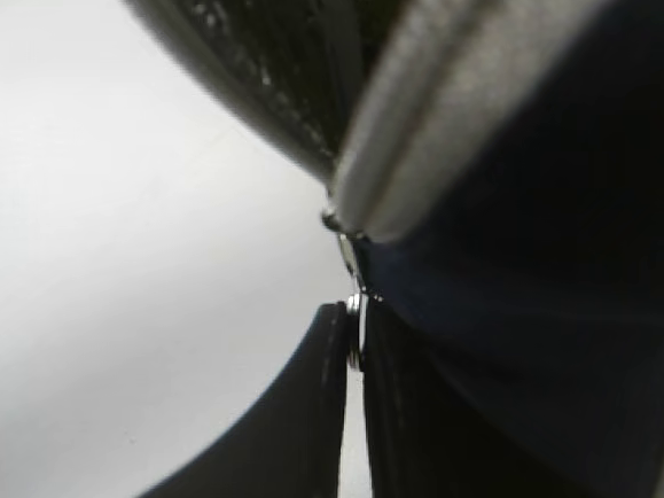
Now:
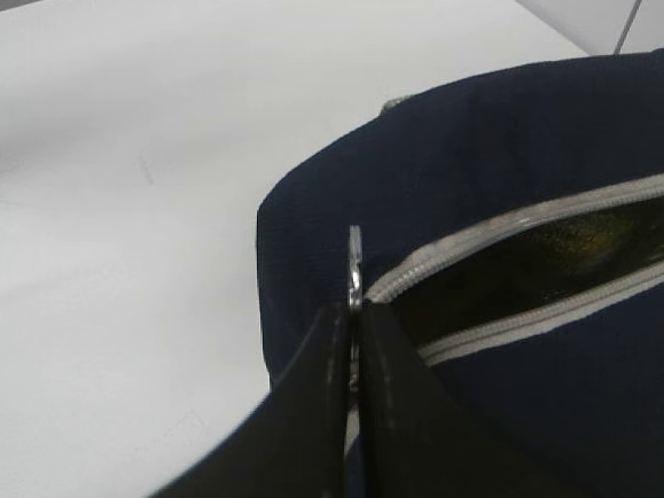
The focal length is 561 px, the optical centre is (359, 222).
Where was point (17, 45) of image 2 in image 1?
out of view
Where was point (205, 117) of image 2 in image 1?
out of view
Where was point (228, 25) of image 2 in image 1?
out of view
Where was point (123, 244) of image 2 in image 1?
out of view
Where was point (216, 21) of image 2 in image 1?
out of view
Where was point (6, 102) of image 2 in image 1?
out of view
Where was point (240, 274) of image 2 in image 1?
out of view
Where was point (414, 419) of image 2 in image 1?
on the gripper
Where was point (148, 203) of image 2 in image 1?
out of view
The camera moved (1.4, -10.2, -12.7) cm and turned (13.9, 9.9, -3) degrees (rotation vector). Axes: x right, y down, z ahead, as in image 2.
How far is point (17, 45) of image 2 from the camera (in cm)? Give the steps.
Same point in image 1: out of view, so can't triangulate
Estimated depth ≈ 59.5 cm
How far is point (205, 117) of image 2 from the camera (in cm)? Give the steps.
Same point in image 1: out of view, so can't triangulate
Estimated depth ≈ 52.2 cm
